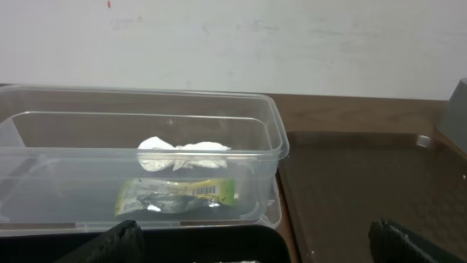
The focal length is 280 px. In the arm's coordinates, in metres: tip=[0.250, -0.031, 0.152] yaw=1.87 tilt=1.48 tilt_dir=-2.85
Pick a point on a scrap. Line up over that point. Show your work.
Scrap: at (181, 153)
Going straight down, the gripper lands: below the image
Gap right in the image ~ -0.060 m
Gap up in the image ~ 0.139 m
Image right, in the arm's axes = (cos(yaw), sin(yaw)) = (cos(1.87), sin(1.87)) = (-0.295, 0.956)
Image up, in the arm's axes = (-sin(yaw), cos(yaw)) = (-0.956, -0.295)
Move = gap right * image right + gap up * image up = -0.060 * (-0.295, 0.956) + 0.139 * (-0.956, -0.295) = (-0.115, -0.098) m
Goal = tip + move = (0.250, -0.031) + (-0.115, -0.098) = (0.135, -0.129) m
Distance to move = sqrt((-0.115)**2 + (-0.098)**2) = 0.151 m
Already lined up (within 0.02 m)? 0.151 >= 0.02, so no
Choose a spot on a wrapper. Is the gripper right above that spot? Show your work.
Wrapper: at (176, 194)
Going straight down, the gripper lands: below the image
Gap right in the image ~ -0.069 m
Gap up in the image ~ 0.147 m
Image right, in the arm's axes = (cos(yaw), sin(yaw)) = (cos(1.87), sin(1.87)) = (-0.295, 0.956)
Image up, in the arm's axes = (-sin(yaw), cos(yaw)) = (-0.956, -0.295)
Move = gap right * image right + gap up * image up = -0.069 * (-0.295, 0.956) + 0.147 * (-0.956, -0.295) = (-0.120, -0.109) m
Goal = tip + move = (0.250, -0.031) + (-0.120, -0.109) = (0.130, -0.140) m
Distance to move = sqrt((-0.120)**2 + (-0.109)**2) = 0.162 m
Lined up (within 0.02 m)? 0.162 >= 0.02, so no
